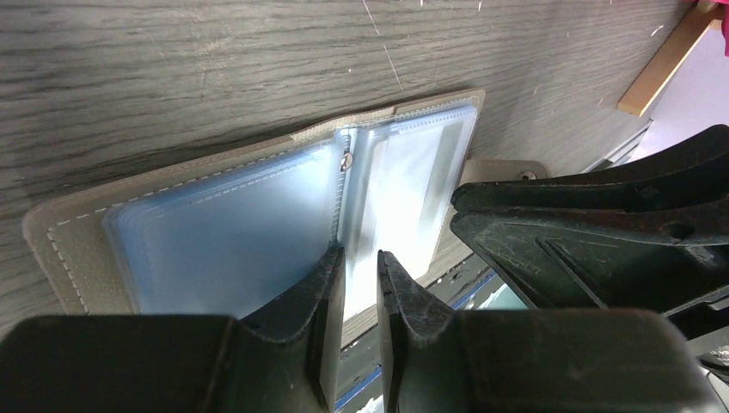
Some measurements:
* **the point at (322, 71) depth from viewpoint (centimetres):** 10.3
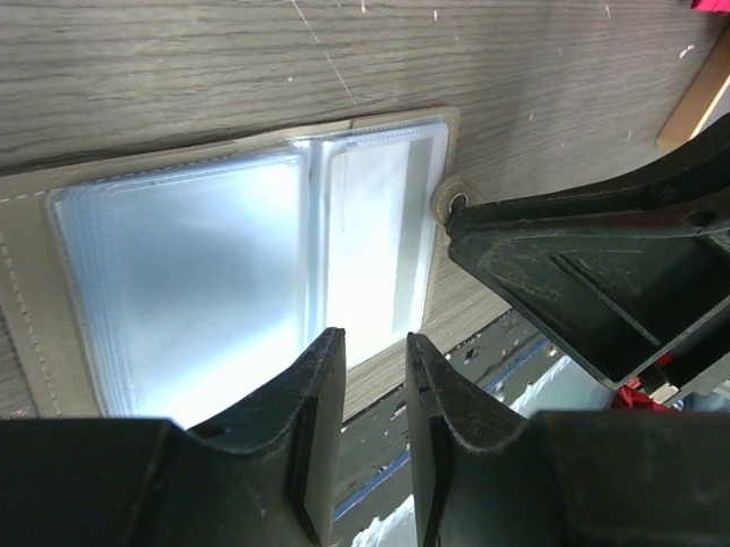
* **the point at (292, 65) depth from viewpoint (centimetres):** 13.8
